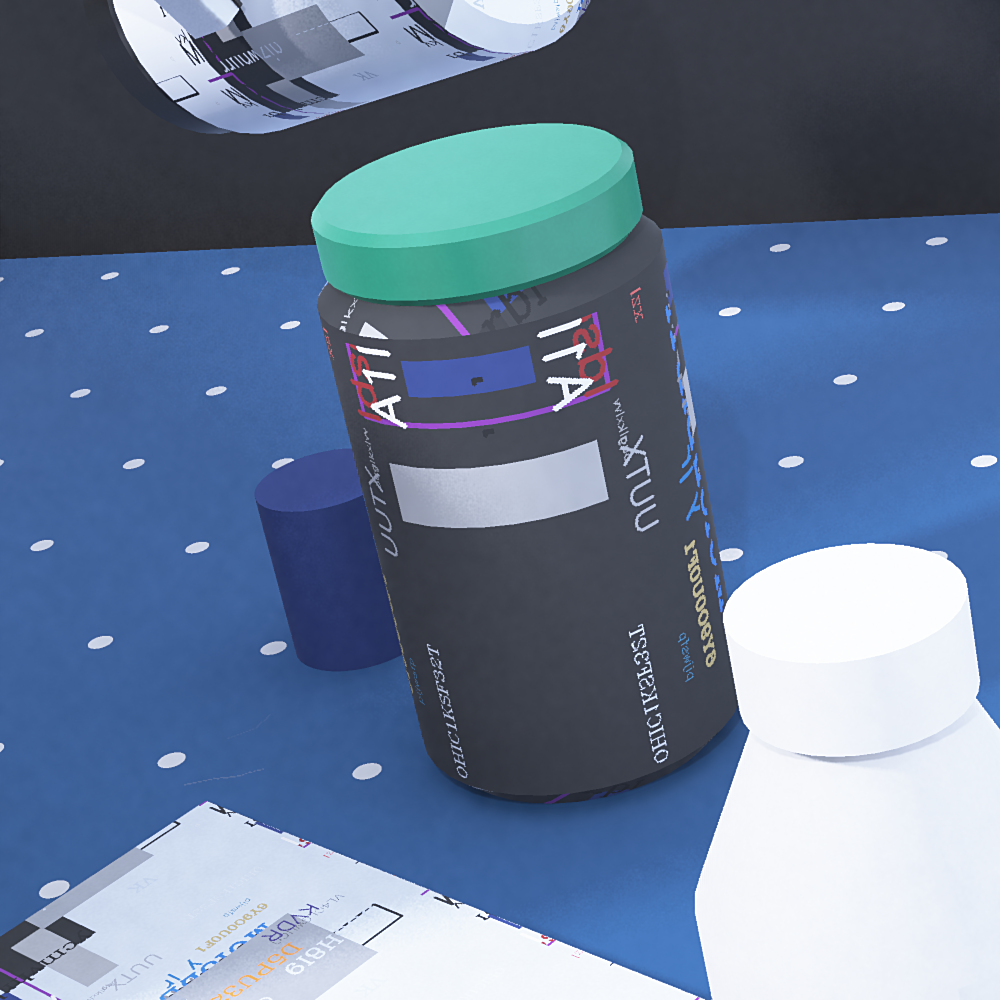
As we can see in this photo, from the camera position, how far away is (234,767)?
0.581 m

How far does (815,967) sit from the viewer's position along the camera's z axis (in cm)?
30.8

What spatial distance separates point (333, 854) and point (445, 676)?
4.4cm

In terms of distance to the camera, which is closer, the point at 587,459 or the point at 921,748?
the point at 921,748

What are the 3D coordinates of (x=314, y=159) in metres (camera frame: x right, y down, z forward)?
(-0.068, -0.126, 0.933)

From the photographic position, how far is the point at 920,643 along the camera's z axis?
0.978 feet

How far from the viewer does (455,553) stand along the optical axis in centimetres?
51.1

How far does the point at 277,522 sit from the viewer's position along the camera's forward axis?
1.969ft

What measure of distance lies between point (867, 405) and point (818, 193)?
0.185m

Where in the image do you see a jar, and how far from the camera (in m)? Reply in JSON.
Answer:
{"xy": [529, 458], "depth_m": 0.498}

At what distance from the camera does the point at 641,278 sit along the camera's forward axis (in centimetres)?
50.0

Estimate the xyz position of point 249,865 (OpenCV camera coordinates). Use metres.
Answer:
(-0.052, 0.075, 0.519)

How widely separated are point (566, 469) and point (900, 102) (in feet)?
1.230

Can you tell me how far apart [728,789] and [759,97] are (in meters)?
0.378

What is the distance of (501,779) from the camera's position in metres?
0.534

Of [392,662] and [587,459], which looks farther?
[392,662]

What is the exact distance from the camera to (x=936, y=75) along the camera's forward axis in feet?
2.703

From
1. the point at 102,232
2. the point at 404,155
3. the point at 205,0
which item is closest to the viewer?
the point at 404,155
